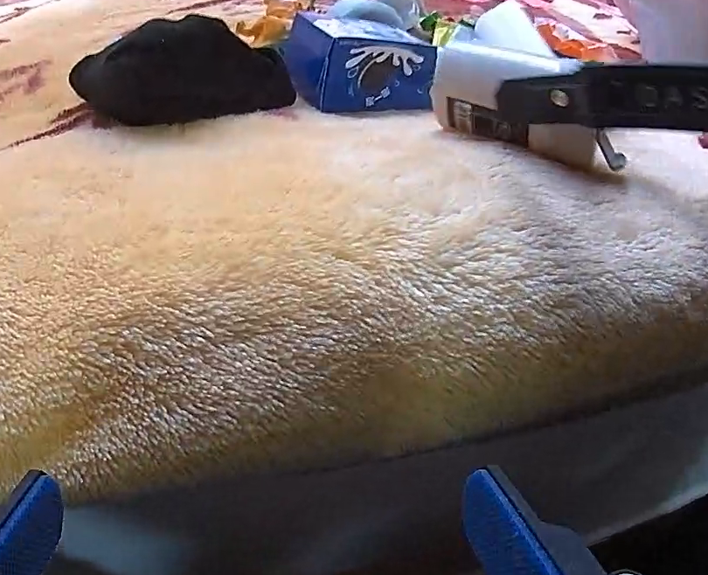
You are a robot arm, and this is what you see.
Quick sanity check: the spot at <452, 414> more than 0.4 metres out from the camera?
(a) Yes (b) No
b

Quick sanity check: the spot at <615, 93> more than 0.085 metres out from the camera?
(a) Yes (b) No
a

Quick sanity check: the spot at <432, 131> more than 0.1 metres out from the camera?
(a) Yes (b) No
a

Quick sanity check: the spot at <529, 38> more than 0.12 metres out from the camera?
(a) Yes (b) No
a

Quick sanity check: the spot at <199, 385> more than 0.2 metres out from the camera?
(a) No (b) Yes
a

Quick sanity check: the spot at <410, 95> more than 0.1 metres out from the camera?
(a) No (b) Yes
b

